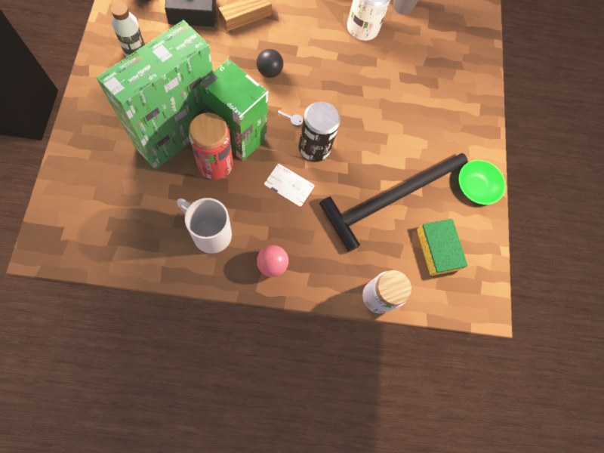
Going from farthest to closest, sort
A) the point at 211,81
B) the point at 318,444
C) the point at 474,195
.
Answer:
the point at 318,444
the point at 474,195
the point at 211,81

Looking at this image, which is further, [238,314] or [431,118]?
[238,314]

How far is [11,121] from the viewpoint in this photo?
170.3cm

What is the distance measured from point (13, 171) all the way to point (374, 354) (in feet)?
5.248

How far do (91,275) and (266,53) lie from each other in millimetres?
541

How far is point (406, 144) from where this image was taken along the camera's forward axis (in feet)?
3.065

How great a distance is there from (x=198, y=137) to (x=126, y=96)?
12.9cm

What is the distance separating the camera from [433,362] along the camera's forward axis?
171.9cm

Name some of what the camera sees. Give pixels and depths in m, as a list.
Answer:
- can (318, 130): 0.786 m
- bottle (126, 29): 0.851 m
- key (294, 118): 0.923 m
- mug (208, 223): 0.837 m

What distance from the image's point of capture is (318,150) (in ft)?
2.786

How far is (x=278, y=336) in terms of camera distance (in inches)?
66.59

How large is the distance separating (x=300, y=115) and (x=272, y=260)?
0.333 meters

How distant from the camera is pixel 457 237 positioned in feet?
2.764

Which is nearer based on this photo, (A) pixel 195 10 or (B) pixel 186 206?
(B) pixel 186 206

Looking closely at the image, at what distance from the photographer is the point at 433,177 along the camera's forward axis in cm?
89.1

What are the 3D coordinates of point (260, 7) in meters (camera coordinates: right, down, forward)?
(-0.091, -0.473, 0.963)

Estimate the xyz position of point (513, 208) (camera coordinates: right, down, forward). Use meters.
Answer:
(0.923, -0.078, 1.950)

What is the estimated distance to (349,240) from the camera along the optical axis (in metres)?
0.831
